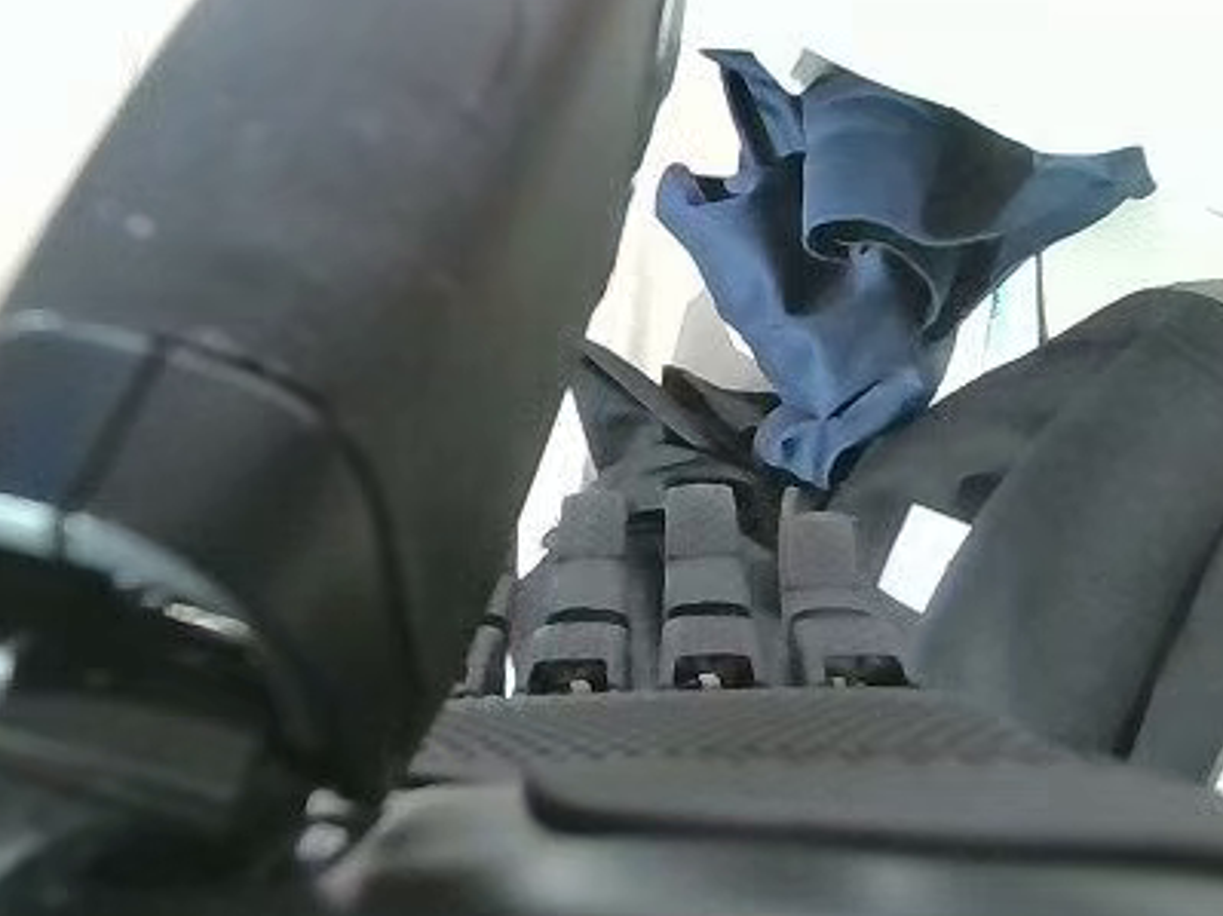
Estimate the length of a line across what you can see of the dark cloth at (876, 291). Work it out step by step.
Real size ≈ 14.8 cm
Opposite edges: (824, 485), (927, 106)
Size in pixels = √((927 - 824)² + (485 - 106)²) = 393 px
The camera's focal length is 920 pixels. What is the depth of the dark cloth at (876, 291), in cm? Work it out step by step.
Distance from the camera = focal length · real size / size in pixels = 920 · 14.8 / 393 = 34.6 cm
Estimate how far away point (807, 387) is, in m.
0.387
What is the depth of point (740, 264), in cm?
39.2
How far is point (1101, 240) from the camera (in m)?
0.334
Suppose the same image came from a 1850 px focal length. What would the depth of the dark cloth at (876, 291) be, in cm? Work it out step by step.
Distance from the camera = focal length · real size / size in pixels = 1850 · 14.8 / 393 = 69.7 cm
